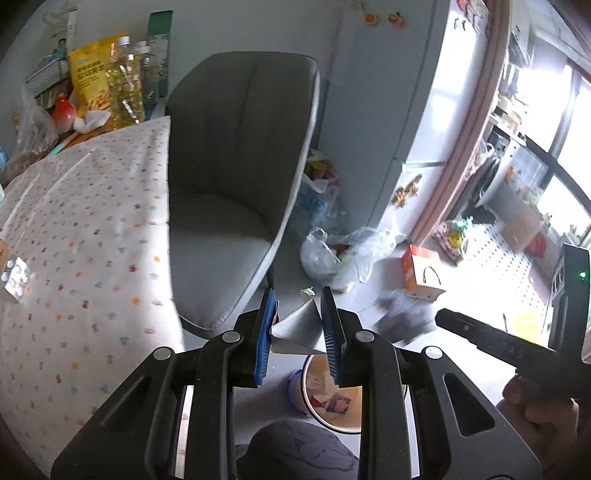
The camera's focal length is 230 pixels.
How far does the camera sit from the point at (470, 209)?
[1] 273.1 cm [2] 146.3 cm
2
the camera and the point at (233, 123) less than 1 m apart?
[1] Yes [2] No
1
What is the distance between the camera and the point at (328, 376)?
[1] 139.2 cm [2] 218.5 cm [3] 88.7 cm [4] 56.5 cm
4
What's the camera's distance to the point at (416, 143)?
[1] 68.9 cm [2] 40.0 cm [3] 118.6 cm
1
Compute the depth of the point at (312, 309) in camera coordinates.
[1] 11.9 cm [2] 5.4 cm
1
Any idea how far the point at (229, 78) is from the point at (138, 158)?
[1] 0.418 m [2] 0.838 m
1
